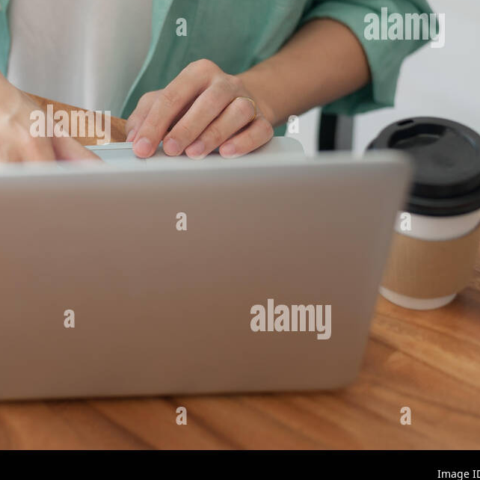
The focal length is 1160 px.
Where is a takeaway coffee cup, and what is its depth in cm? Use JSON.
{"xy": [438, 211], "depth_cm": 65.6}
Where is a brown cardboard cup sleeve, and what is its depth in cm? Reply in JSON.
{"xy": [432, 264], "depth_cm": 68.4}
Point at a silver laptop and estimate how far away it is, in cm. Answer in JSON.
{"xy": [74, 279], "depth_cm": 59.8}
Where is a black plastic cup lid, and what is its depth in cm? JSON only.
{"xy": [443, 164], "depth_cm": 67.0}
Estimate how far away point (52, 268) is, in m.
0.593
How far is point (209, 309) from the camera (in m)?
0.612
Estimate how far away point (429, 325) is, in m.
0.700
